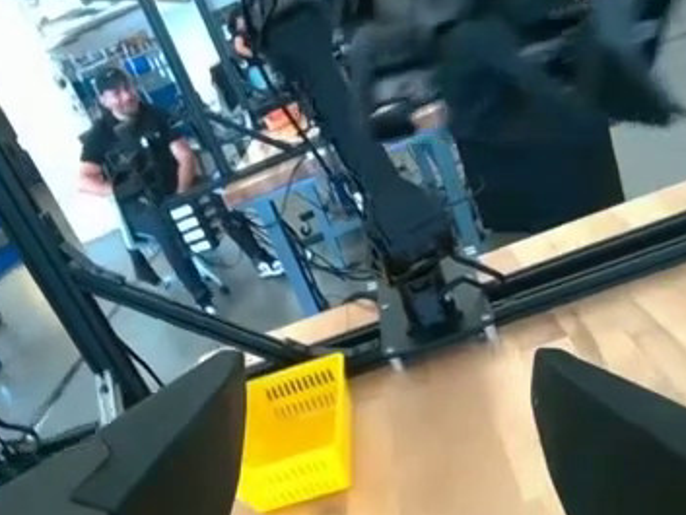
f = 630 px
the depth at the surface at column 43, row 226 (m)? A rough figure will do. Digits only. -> 0.64
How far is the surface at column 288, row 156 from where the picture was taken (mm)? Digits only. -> 1969
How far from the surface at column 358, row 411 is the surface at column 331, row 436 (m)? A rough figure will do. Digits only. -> 0.05
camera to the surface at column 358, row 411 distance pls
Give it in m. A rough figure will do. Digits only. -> 0.64
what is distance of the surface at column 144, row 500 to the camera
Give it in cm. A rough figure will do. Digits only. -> 6
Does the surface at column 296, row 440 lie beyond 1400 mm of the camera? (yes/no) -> No.
